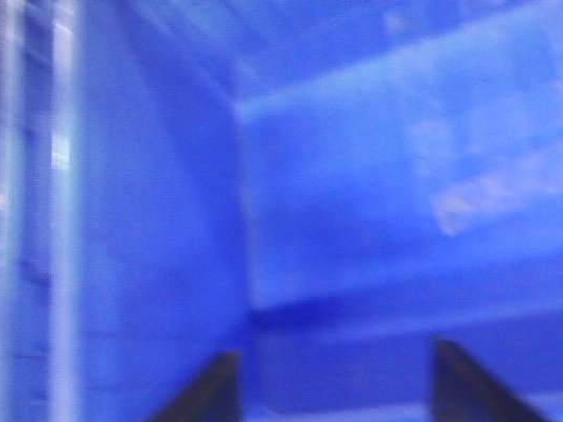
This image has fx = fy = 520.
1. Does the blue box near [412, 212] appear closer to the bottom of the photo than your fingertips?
no
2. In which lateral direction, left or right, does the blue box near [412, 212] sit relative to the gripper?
right
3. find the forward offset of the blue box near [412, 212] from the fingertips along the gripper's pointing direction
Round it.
10 inches
